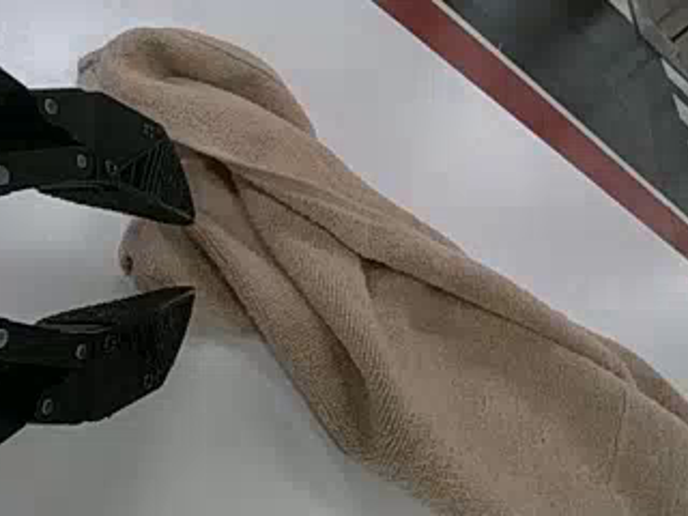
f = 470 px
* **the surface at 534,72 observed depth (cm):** 294.3
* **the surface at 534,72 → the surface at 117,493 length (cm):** 331.9
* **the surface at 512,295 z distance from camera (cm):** 28.0
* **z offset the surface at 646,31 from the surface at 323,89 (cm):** 502.3
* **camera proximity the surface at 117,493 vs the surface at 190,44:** surface at 117,493
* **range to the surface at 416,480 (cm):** 22.0
